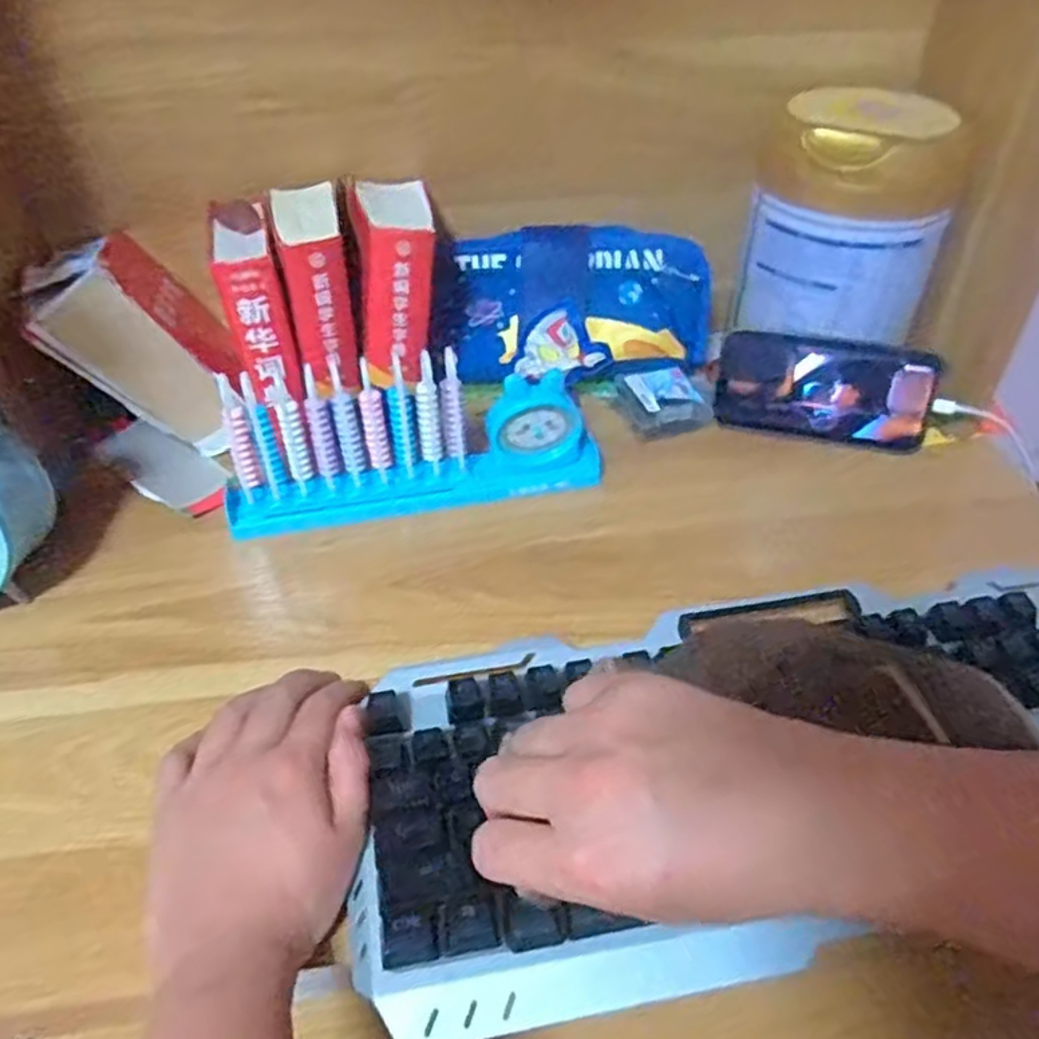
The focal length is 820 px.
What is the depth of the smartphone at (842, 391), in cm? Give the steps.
Edge pixels: (717, 370), (934, 403)
True size parallel to the image plane ≈ 15.7 cm
Apparent size = √((934 - 717)² + (403 - 370)²) = 219 px
Depth = focal length × true size / apparent size = 820 × 15.7 / 219 = 58.8 cm
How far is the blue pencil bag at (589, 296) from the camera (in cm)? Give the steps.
Edge pixels: (434, 308), (712, 303)
True size parallel to the image plane ≈ 21.1 cm
Apparent size = √((712 - 434)² + (308 - 303)²) = 278 px
Depth = focal length × true size / apparent size = 820 × 21.1 / 278 = 62.2 cm
